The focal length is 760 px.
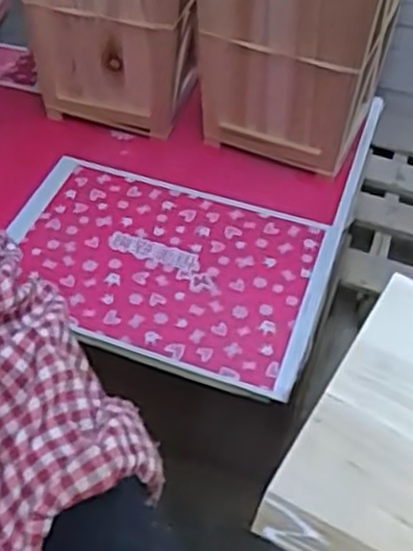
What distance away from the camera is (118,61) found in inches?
41.55

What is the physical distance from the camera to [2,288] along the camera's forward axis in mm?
359

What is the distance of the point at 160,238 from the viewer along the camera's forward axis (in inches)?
40.08

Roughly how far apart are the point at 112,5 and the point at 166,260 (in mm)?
349

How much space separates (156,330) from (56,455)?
58.6 cm

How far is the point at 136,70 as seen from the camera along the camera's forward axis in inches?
41.92

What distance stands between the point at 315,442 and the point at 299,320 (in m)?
0.435

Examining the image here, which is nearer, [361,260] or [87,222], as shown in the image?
[87,222]

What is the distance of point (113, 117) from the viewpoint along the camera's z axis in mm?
1137

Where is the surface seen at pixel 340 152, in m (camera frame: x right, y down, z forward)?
(0.186, -0.173, 1.067)

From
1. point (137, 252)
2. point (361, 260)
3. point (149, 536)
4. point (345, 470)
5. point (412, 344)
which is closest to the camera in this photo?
point (149, 536)

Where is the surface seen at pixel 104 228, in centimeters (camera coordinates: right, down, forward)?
(-13.9, -6.5, 102.6)

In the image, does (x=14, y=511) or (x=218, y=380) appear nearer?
(x=14, y=511)

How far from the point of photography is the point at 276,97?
3.401ft

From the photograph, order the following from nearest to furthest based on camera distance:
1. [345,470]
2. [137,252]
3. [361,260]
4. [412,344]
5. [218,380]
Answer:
[345,470] → [412,344] → [218,380] → [137,252] → [361,260]

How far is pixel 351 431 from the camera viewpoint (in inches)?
19.61

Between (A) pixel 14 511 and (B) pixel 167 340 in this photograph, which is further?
(B) pixel 167 340

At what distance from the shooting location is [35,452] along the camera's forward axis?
0.333 m

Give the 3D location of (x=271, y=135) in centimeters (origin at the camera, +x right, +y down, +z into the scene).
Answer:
(9.4, -20.3, 109.0)

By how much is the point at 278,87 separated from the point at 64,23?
318mm

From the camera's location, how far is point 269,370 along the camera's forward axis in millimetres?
880

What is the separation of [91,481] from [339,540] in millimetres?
198
